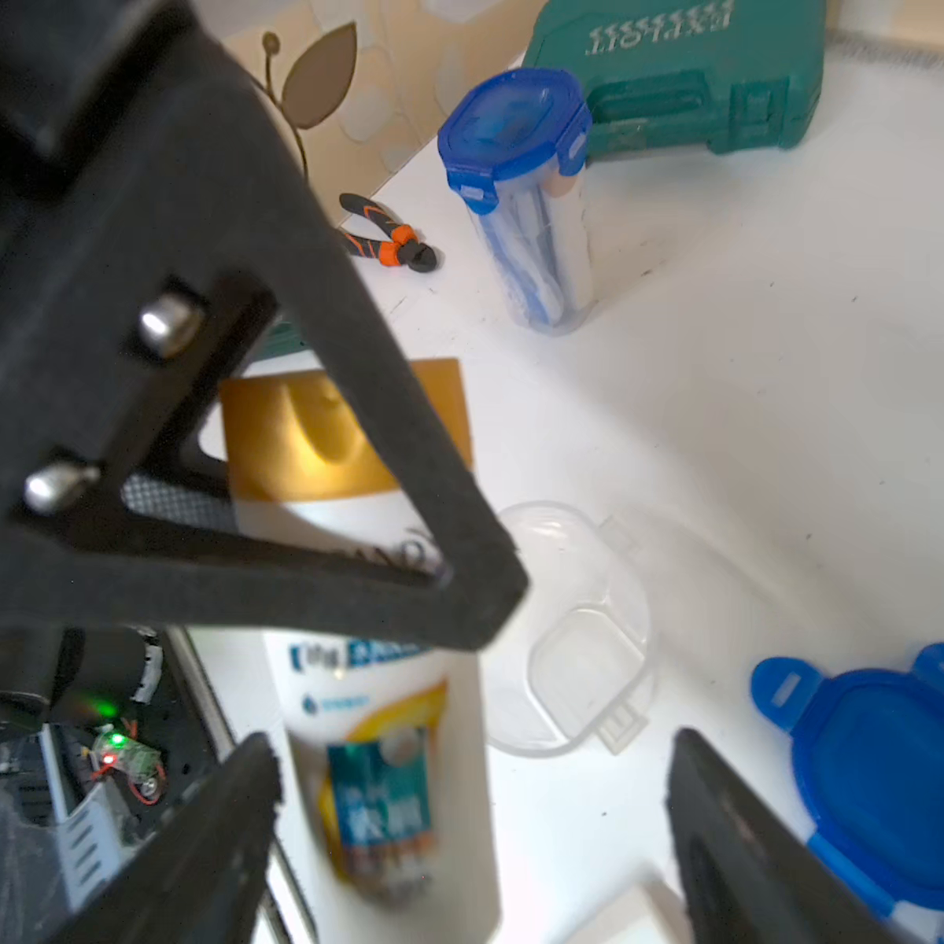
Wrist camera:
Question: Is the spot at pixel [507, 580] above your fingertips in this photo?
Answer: yes

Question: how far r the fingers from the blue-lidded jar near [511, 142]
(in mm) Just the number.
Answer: 298

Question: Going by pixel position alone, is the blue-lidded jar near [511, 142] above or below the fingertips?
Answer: above

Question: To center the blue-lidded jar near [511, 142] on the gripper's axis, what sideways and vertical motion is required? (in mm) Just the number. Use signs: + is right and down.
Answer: 24, -105

